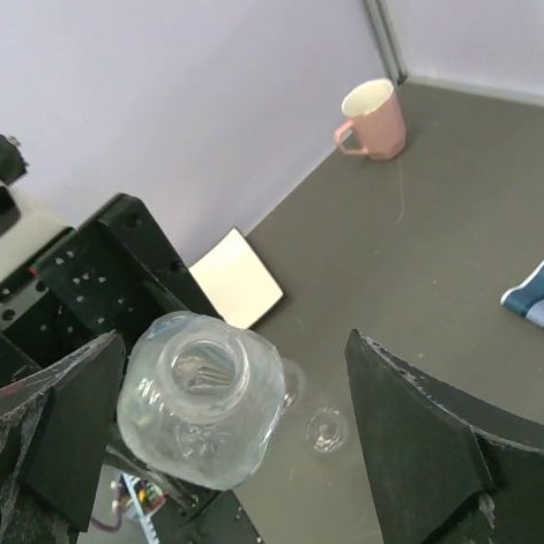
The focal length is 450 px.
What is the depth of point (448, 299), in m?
0.570
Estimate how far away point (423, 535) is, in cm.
8.8
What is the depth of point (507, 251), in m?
0.567
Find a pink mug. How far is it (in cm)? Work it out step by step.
Position in the image: (371, 109)
Edge pixels: (370, 81), (370, 157)
Size in the image = 157 − 81 = 76 px
Real size ≈ 11.9 cm
Depth = focal length × real size ÷ size in the image = 450 × 11.9 ÷ 76 = 70.5 cm
